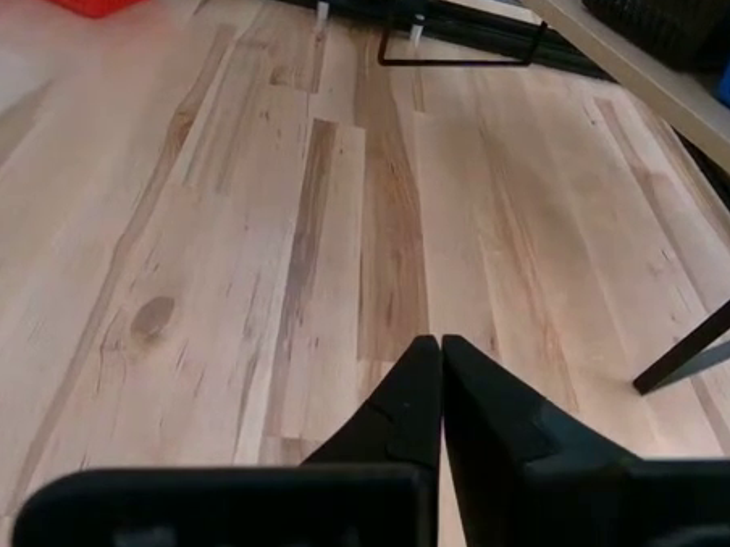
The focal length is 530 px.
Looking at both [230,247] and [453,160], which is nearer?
[230,247]

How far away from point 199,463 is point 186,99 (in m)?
0.297

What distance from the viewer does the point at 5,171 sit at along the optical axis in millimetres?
331

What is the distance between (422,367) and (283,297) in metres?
0.230

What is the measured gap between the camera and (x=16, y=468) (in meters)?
0.223

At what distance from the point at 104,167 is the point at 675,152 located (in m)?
0.549

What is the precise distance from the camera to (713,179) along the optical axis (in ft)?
1.714

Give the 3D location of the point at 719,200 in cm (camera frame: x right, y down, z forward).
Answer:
(35.3, -7.2, 50.0)

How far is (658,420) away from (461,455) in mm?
279

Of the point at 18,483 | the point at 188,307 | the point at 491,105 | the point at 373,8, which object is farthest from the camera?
the point at 373,8

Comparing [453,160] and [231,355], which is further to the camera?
[453,160]

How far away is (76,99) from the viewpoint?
393 mm

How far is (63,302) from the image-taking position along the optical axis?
0.279 m

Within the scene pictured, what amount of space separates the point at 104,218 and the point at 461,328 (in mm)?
226

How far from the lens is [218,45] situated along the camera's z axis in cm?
49.0

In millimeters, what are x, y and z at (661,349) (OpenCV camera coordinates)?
(202, 52, 345)

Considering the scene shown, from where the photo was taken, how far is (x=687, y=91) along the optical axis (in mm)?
272

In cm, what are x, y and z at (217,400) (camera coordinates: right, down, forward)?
(-7.1, 6.2, 26.0)

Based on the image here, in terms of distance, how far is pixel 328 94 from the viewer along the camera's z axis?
0.473 m

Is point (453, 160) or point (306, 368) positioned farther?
point (453, 160)

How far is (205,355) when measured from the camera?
275 mm

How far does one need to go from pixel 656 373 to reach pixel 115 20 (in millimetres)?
522

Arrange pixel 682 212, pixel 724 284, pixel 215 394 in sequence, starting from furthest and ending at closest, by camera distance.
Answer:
pixel 682 212 > pixel 724 284 > pixel 215 394
